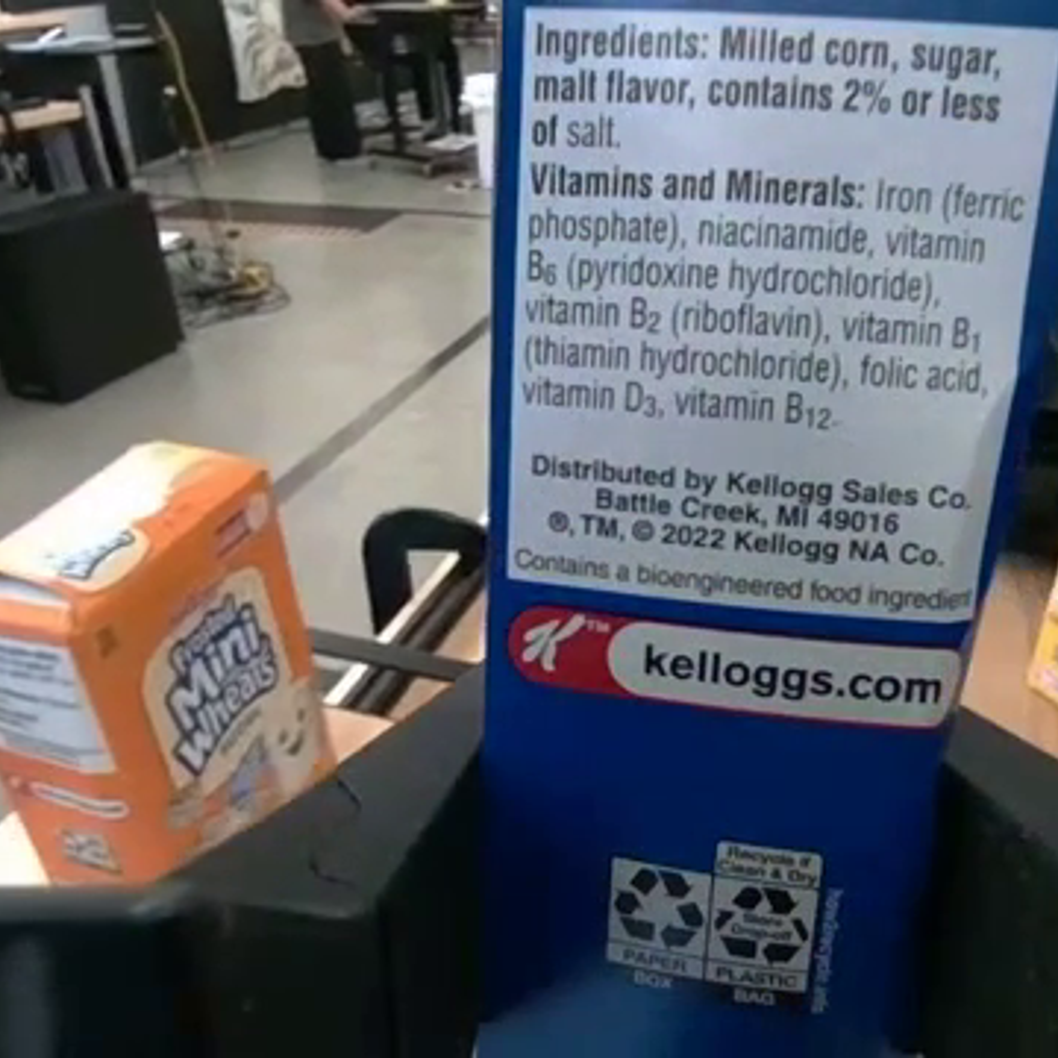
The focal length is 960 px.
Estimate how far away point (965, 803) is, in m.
0.074
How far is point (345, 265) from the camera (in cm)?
450.8
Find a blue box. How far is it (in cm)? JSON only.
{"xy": [789, 180], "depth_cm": 6.5}
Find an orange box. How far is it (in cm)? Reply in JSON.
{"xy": [116, 627], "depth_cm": 20.2}
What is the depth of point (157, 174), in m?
4.715
